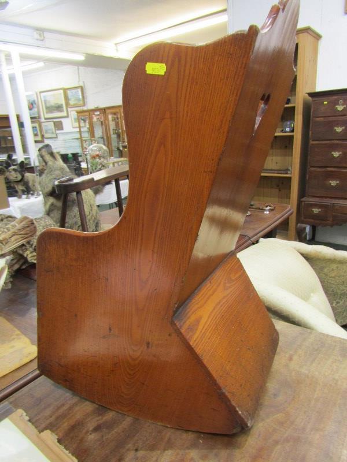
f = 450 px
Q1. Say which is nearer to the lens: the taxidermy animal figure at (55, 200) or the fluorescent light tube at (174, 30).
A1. taxidermy animal figure

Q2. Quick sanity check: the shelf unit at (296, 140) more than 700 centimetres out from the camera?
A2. no

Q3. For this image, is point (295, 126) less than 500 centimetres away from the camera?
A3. yes

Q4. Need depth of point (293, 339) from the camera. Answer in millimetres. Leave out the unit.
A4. 1392

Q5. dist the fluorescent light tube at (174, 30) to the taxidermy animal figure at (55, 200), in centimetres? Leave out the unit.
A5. 355.6

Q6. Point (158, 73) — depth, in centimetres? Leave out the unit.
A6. 110.3

